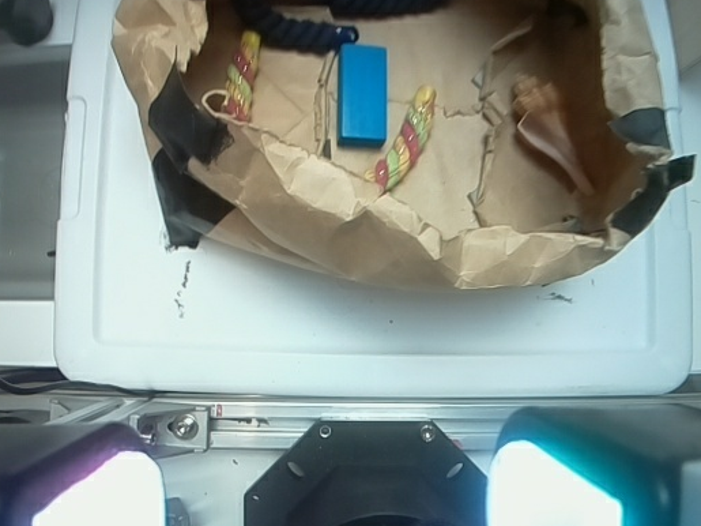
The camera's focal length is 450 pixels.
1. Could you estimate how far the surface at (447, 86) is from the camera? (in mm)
299 mm.
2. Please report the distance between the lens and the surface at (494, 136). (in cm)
29.7 cm.
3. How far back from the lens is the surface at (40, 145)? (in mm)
286 mm.
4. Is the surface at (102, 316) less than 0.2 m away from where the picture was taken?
No.
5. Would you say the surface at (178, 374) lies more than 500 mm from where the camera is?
No.
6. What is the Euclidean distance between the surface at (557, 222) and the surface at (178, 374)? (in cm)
25.5 cm.
